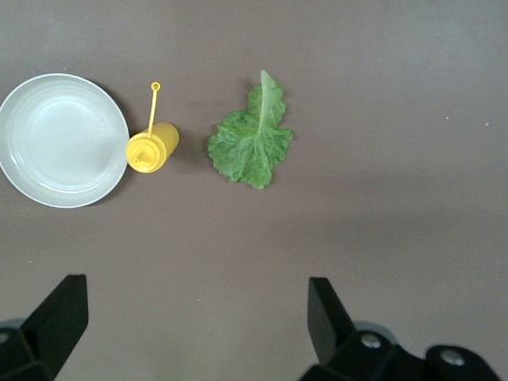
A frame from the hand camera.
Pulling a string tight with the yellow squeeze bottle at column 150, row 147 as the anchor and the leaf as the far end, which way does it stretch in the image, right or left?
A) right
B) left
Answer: A)
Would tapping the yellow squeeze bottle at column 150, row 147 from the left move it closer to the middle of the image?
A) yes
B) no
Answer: A)
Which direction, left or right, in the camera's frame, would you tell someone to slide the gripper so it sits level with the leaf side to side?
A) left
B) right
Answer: B)
